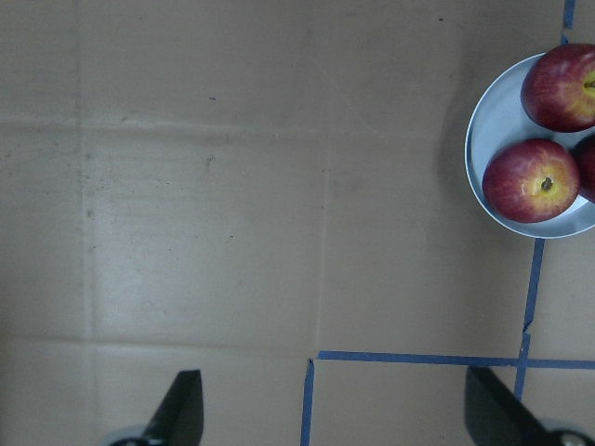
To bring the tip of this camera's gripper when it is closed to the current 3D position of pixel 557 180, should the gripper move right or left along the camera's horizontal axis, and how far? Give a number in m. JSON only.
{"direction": "right", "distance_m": 0.214}

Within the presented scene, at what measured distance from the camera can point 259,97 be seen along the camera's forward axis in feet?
1.422

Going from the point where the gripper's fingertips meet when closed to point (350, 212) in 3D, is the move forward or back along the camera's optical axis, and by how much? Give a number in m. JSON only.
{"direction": "forward", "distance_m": 0.293}

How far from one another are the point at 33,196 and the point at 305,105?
0.973ft

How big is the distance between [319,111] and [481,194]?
184 mm

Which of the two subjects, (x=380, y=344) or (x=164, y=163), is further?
(x=380, y=344)

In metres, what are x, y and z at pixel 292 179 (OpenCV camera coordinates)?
(-0.011, -0.042, 0.447)

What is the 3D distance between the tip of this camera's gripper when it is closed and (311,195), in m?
0.303

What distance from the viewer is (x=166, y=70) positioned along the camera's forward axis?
1.404 feet

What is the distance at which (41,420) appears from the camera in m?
0.484

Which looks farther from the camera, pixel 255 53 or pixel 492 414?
pixel 255 53

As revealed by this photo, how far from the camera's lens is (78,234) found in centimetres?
45.1

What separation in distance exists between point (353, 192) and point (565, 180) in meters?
0.193

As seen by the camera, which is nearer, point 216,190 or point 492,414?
point 492,414

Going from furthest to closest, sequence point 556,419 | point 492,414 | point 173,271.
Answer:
point 556,419
point 173,271
point 492,414

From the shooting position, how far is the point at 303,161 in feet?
1.457

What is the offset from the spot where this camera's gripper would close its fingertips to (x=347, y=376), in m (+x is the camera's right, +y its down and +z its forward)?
(0.039, 0.116, 0.321)

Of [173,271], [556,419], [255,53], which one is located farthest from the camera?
[556,419]

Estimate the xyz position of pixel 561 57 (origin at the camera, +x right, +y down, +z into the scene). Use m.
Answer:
(0.225, -0.142, 0.373)

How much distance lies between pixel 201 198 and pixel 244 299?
11.8cm

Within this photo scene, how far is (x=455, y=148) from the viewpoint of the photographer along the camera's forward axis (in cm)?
44.5

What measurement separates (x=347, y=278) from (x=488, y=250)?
0.155 metres

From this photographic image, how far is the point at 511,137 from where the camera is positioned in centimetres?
43.8

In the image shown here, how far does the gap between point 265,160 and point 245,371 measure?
0.234m

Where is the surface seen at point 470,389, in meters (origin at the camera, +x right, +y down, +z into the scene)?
(0.055, 0.056, 0.141)

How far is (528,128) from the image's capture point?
0.435m

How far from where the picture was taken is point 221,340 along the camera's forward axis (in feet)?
1.549
